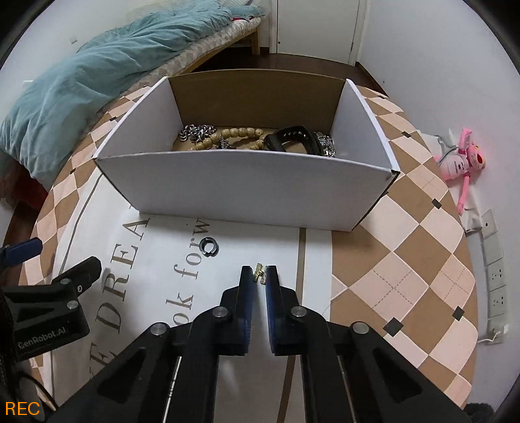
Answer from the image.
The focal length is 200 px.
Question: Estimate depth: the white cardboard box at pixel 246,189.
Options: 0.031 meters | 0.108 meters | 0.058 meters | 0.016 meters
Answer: 0.108 meters

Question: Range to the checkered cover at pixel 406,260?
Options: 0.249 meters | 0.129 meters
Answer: 0.129 meters

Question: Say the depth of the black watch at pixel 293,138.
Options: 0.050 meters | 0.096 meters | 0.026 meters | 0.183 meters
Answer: 0.183 meters

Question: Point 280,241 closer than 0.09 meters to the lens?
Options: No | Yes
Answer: No

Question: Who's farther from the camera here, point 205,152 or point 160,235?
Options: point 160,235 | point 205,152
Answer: point 160,235

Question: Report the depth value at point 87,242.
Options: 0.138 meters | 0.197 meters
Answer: 0.138 meters

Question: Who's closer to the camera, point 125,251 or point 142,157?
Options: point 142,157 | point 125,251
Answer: point 142,157

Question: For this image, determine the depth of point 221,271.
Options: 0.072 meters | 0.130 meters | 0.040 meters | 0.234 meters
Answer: 0.130 meters

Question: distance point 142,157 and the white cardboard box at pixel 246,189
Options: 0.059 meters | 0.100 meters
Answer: 0.059 meters

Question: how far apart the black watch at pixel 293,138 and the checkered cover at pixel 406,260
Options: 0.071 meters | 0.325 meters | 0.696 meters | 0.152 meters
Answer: 0.152 meters

